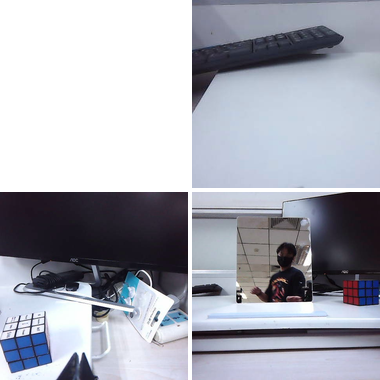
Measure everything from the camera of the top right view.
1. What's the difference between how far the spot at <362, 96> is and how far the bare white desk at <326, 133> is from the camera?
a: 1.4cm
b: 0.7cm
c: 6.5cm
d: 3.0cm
c
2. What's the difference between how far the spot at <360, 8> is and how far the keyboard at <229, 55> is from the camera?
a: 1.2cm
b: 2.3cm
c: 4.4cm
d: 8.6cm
d
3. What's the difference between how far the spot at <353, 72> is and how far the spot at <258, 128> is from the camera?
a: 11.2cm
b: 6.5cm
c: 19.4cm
a
